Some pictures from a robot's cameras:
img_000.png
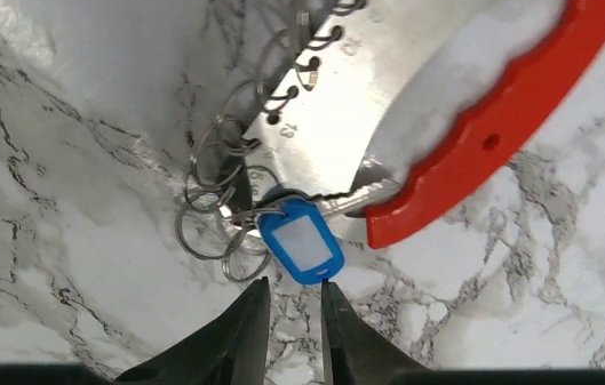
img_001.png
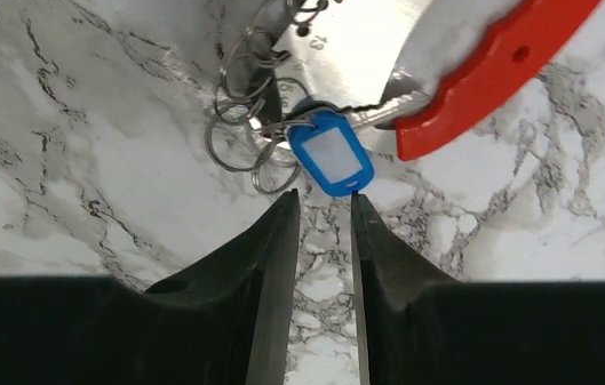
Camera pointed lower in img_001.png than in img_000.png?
yes
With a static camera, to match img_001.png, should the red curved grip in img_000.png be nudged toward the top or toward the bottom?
toward the top
